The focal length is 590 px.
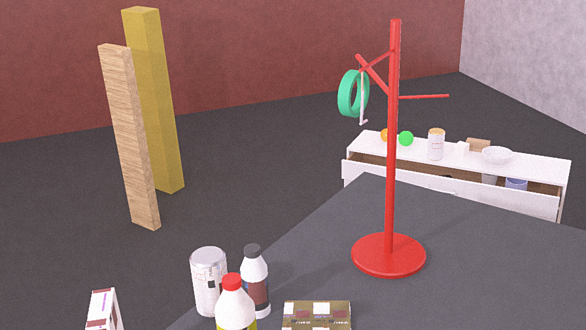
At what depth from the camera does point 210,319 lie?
3.602 ft

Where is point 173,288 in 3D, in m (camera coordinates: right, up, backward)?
(-0.523, -0.541, -2.570)

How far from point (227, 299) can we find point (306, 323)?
218mm

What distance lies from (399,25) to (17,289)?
2275mm

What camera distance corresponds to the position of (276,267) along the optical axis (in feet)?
4.043

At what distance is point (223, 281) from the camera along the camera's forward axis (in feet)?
2.949

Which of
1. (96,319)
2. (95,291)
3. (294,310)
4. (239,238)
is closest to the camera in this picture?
(96,319)

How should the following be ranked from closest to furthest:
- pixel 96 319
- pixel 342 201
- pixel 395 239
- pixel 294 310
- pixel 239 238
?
1. pixel 96 319
2. pixel 294 310
3. pixel 395 239
4. pixel 342 201
5. pixel 239 238

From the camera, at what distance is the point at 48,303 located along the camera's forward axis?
2.517 meters

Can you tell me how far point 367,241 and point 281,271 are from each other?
0.661 feet

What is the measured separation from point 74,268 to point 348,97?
6.691 ft

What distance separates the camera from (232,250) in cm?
281.0

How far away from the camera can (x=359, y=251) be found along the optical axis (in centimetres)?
124.5

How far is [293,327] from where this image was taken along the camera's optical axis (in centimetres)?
105.2

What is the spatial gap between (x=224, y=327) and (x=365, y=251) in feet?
1.407

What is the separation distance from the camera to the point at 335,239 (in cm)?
131.6

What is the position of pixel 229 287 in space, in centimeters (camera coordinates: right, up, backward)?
(-9.6, -18.7, -89.3)

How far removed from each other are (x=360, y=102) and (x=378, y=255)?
32.2cm

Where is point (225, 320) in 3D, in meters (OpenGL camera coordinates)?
(-0.104, -0.239, -0.903)

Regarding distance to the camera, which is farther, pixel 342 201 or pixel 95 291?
pixel 342 201

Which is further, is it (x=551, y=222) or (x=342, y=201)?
(x=342, y=201)

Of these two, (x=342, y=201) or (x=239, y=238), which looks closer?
(x=342, y=201)

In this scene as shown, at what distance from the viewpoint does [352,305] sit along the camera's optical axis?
111.4 centimetres
